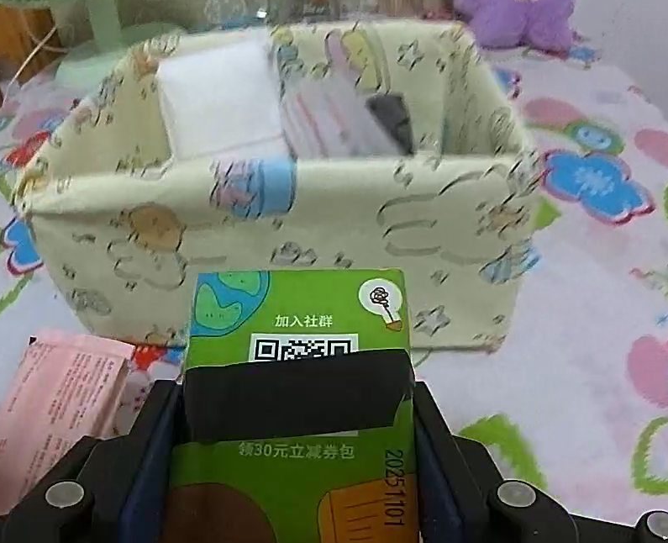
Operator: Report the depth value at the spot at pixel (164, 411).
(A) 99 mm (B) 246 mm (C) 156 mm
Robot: A
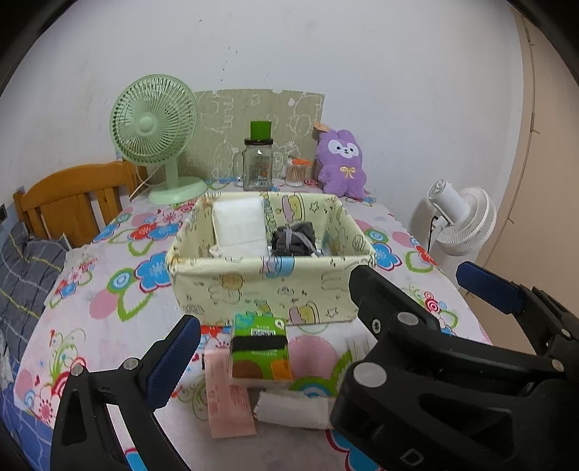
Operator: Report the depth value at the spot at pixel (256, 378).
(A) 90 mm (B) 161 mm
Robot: B
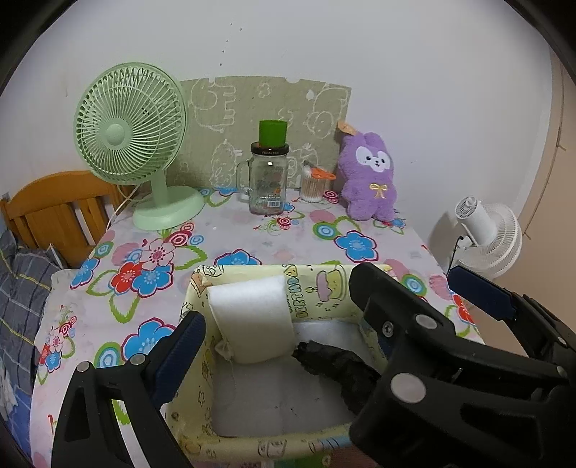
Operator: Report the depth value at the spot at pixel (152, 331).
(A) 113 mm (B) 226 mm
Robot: B
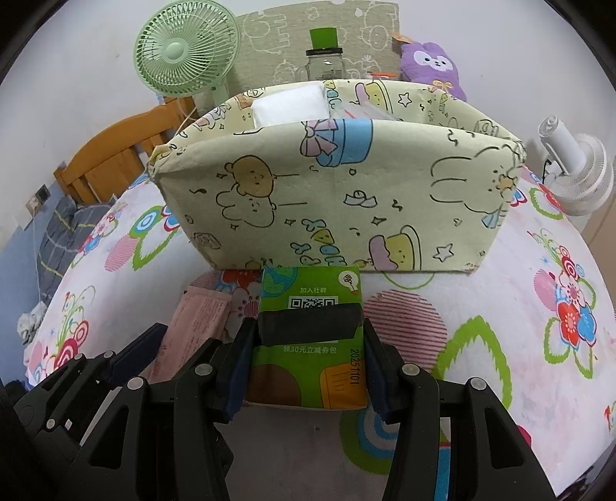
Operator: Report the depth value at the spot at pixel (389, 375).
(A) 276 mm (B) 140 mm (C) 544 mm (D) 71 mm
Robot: D
